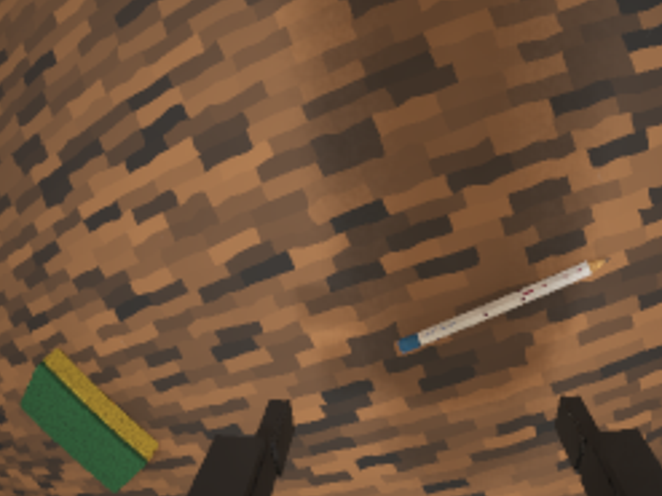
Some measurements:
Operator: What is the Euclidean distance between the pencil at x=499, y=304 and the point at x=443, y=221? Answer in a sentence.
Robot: The estimated distance from the point at x=443, y=221 to the pencil at x=499, y=304 is 5.5 cm.
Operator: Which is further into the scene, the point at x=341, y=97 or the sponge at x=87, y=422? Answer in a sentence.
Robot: Of the point at x=341, y=97 and the sponge at x=87, y=422, the more distant from the viewpoint is the sponge at x=87, y=422.
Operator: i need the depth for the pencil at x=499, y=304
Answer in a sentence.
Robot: The distance from the camera to the pencil at x=499, y=304 is 24.4 cm.
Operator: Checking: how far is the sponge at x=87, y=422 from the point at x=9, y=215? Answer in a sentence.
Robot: From the sponge at x=87, y=422 to the point at x=9, y=215 it is 16.7 cm.
